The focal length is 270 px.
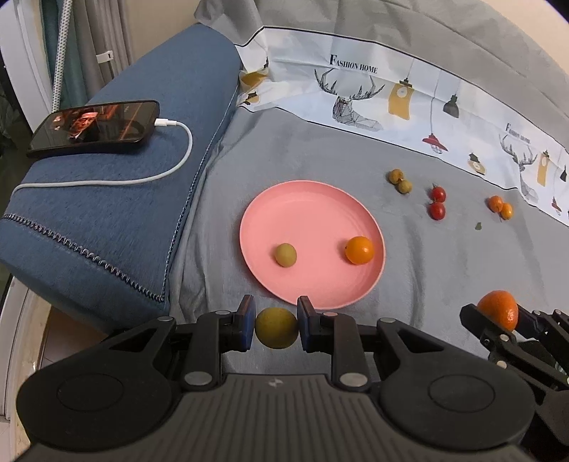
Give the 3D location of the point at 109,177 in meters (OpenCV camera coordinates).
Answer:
(-0.156, -0.056, 0.206)

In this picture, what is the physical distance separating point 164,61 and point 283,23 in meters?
0.322

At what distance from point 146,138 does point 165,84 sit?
0.145 m

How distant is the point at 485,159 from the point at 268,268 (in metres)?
0.692

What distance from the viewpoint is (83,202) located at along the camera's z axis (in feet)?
0.609

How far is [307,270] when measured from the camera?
34.2 centimetres

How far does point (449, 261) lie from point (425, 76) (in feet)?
1.642

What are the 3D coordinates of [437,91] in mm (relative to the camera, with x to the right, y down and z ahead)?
(442, -404, 549)

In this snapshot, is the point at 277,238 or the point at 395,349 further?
the point at 277,238

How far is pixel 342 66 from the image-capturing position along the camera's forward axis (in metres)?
0.553

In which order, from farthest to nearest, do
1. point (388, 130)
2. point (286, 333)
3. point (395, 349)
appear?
point (388, 130)
point (286, 333)
point (395, 349)

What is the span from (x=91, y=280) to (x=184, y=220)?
17.7 cm

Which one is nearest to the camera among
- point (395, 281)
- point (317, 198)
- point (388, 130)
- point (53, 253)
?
point (53, 253)

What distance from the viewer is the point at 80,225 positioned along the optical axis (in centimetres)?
17.7

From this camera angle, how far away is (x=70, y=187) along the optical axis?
0.184 m

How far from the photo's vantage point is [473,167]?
53.5cm

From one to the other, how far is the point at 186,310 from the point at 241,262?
0.093 meters

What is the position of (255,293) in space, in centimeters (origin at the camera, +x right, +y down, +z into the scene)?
(-2.7, 6.8, 31.5)

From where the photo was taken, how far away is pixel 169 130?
0.265 m

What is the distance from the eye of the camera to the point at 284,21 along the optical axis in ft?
1.534

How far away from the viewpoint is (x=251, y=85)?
0.562 meters

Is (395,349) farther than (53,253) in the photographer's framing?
No

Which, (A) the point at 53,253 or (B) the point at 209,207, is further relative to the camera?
(B) the point at 209,207
